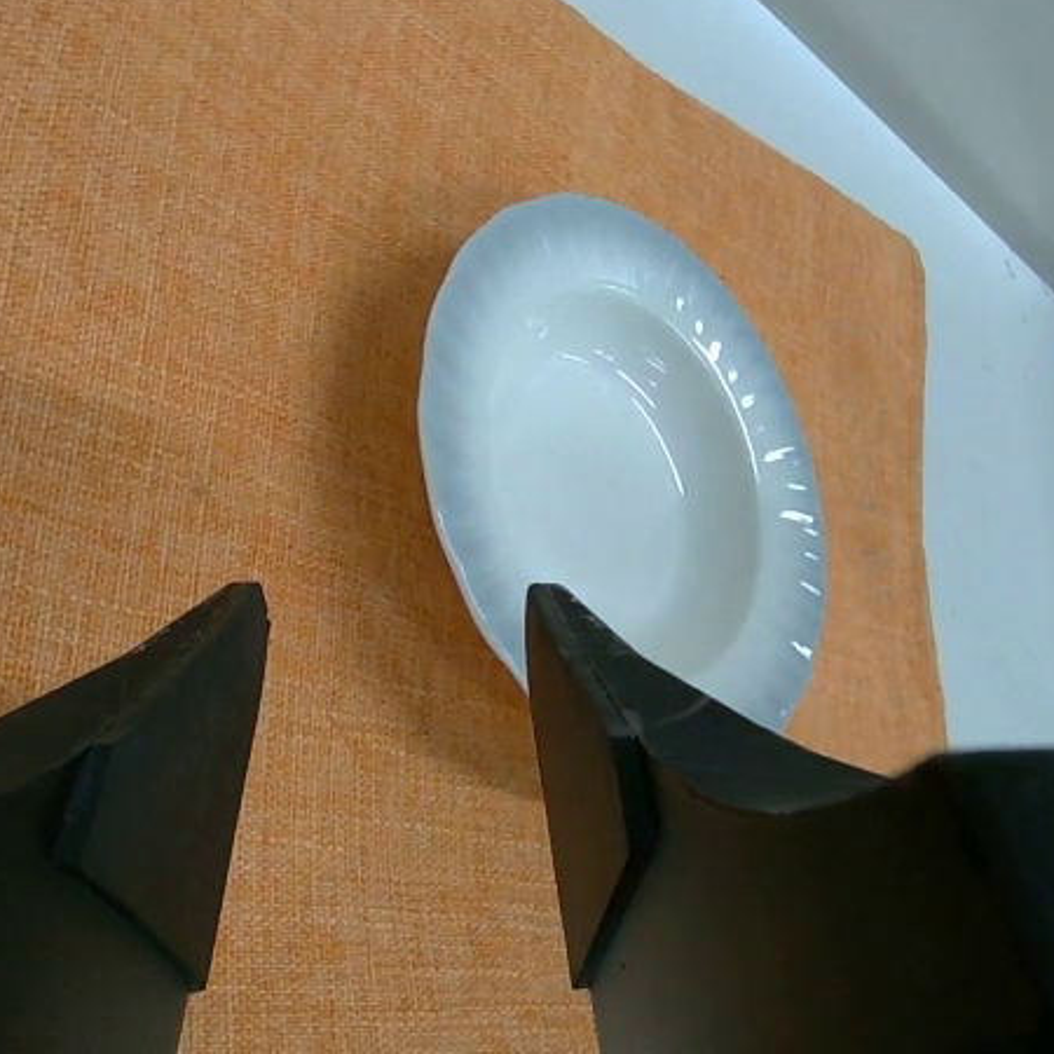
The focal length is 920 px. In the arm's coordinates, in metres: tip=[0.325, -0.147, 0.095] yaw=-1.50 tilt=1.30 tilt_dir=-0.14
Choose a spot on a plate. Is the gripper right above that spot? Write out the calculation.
Plate: at (626, 446)
Spot straight below the gripper: (208, 670)
Offset right in the picture ≈ 0.140 m
Offset up in the picture ≈ 0.089 m
Picture right, in the arm's axes = (cos(yaw), sin(yaw)) = (cos(-1.50), sin(-1.50)) = (0.071, -0.997)
Picture up, in the arm's axes = (-sin(yaw), cos(yaw)) = (0.997, 0.071)
Move = offset right · picture right + offset up · picture up = 0.140 · (0.071, -0.997) + 0.089 · (0.997, 0.071) = (0.099, -0.133) m
Target = tip + move = (0.325, -0.147) + (0.099, -0.133) = (0.424, -0.280) m
Length of the move = √(0.099² + (-0.133)²) = 0.166 m
Lined up (within 0.02 m)? 0.166 ≥ 0.02, so no
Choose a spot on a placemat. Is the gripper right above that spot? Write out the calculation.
Placemat: at (158, 352)
Spot straight below the gripper: (208, 670)
Offset right in the picture ≈ -0.021 m
Offset up in the picture ≈ 0.075 m
Picture right, in the arm's axes = (cos(yaw), sin(yaw)) = (cos(-1.50), sin(-1.50)) = (0.071, -0.997)
Picture up, in the arm's axes = (-sin(yaw), cos(yaw)) = (0.997, 0.071)
Move = offset right · picture right + offset up · picture up = -0.021 · (0.071, -0.997) + 0.075 · (0.997, 0.071) = (0.073, 0.026) m
Target = tip + move = (0.325, -0.147) + (0.073, 0.026) = (0.398, -0.121) m
Length of the move = √(0.073² + 0.026²) = 0.077 m
Lined up (within 0.02 m)? 0.077 ≥ 0.02, so no
